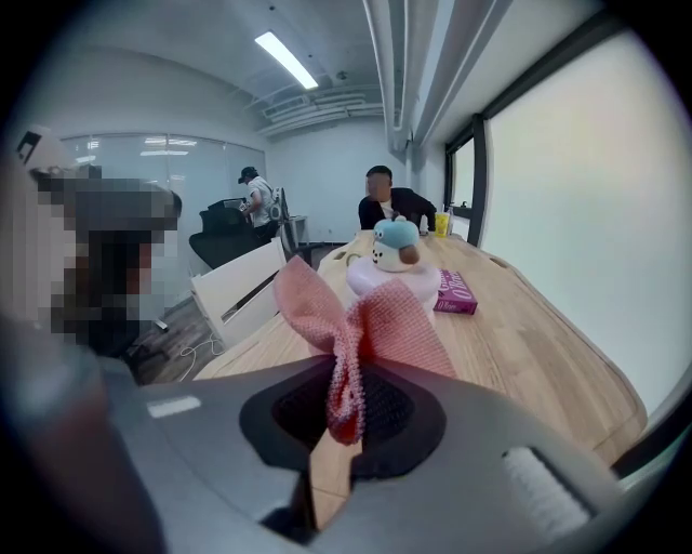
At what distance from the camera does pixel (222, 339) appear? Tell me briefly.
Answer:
Somewhere near 30.2 centimeters.
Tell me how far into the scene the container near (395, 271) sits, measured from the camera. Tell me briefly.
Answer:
The depth is 10.1 centimeters.
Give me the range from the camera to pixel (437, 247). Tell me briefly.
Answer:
I'd estimate 74.9 centimeters.
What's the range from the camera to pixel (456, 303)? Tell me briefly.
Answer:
28.8 centimeters, roughly.
